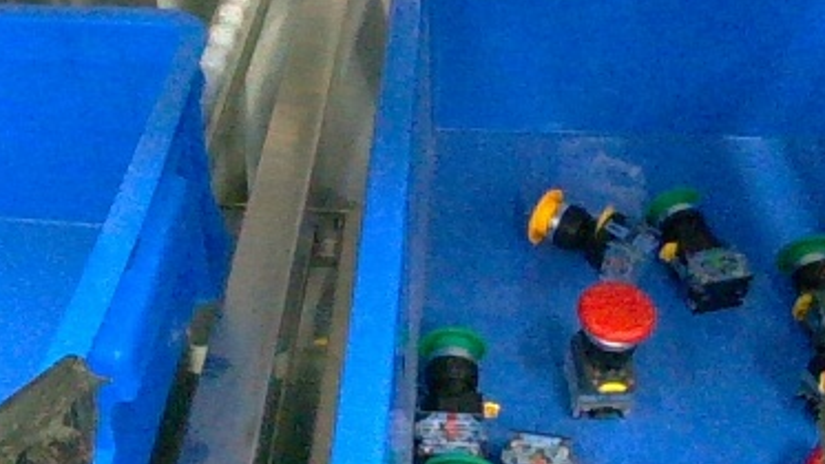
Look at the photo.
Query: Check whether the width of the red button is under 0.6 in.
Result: Nope
